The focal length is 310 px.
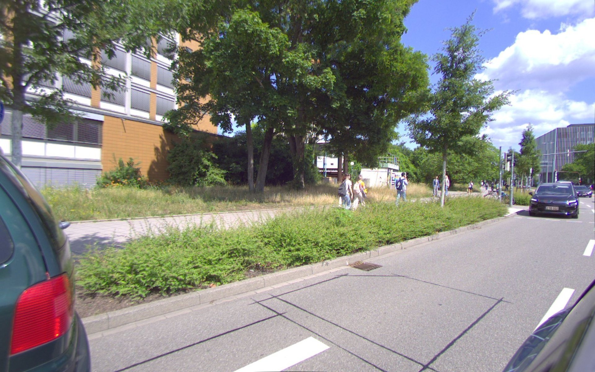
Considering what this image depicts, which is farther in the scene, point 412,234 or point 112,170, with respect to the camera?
point 112,170

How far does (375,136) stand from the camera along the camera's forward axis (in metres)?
16.3

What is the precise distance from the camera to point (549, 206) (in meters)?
14.3

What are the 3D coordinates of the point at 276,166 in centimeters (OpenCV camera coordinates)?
(-141, -131, 2595)

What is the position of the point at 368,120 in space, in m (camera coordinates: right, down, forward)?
(3.87, -3.08, 15.82)

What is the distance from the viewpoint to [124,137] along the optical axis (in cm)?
2026

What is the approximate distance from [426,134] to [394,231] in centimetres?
562

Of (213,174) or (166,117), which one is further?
(213,174)

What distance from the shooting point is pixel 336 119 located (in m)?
16.2

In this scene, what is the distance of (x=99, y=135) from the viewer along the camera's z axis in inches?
752

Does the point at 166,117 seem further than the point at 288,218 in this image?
Yes

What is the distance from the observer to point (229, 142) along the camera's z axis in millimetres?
26363

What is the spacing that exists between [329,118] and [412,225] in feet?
31.0

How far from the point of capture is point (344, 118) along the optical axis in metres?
15.9

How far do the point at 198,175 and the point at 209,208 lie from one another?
12641 millimetres

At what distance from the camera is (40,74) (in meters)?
3.58

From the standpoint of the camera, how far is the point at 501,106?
10642 mm

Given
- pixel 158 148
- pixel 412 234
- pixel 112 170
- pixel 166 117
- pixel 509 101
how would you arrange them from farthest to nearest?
pixel 158 148
pixel 112 170
pixel 166 117
pixel 509 101
pixel 412 234

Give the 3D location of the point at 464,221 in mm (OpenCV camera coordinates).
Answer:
(5538, 1218, 9956)

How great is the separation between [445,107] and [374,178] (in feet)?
60.1

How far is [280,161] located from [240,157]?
4.49 m

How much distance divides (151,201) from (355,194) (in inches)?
324

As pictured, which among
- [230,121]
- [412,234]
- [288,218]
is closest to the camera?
[288,218]
